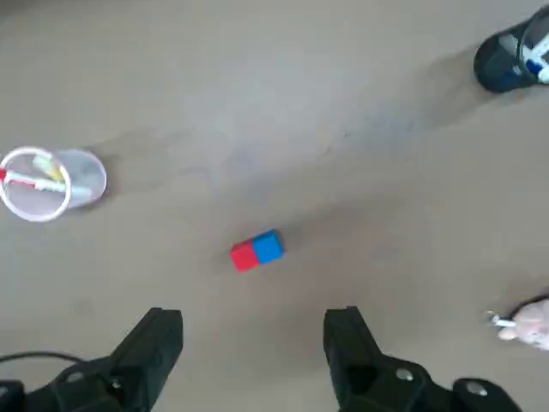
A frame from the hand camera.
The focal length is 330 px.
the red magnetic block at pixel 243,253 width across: 3.5 centimeters
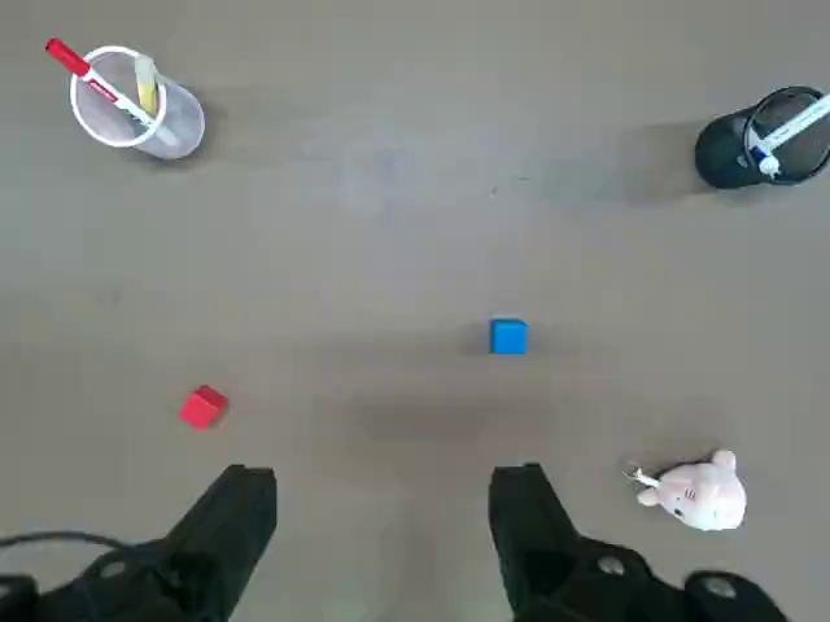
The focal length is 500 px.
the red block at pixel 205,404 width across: 4.0 centimeters
